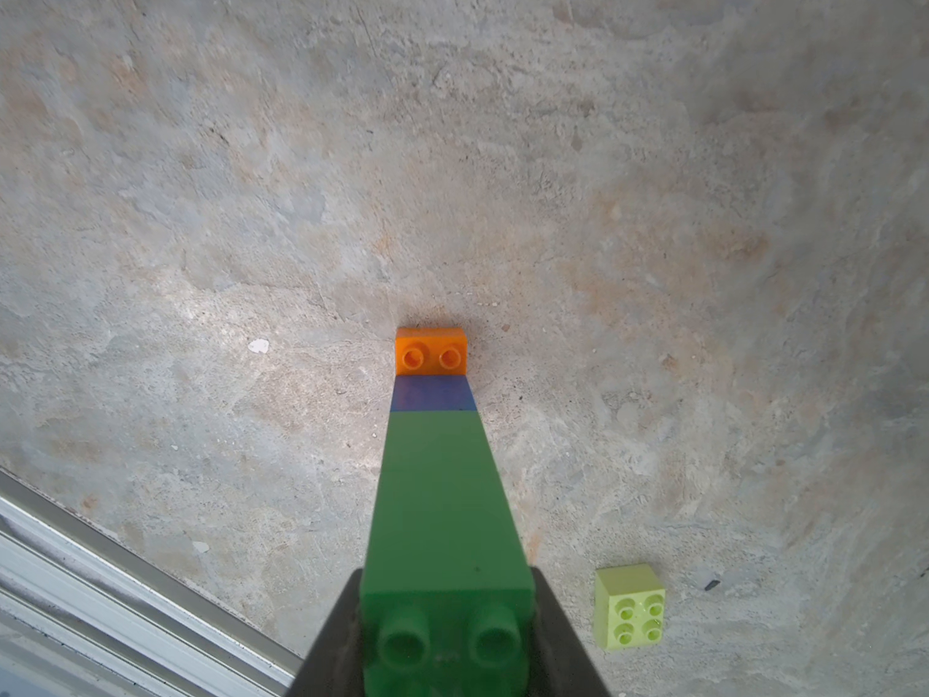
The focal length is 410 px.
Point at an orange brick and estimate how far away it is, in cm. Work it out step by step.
Pixel: (431, 350)
Opposite edges: (396, 351), (466, 351)
Size in pixels = 466 - 396 = 70 px
True size ≈ 3.1 cm
Depth = focal length * true size / size in pixels = 410 * 3.1 / 70 = 18.2 cm
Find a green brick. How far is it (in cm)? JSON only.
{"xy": [631, 594], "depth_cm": 22.5}
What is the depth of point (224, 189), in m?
0.18
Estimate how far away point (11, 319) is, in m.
0.18
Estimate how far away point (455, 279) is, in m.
0.19
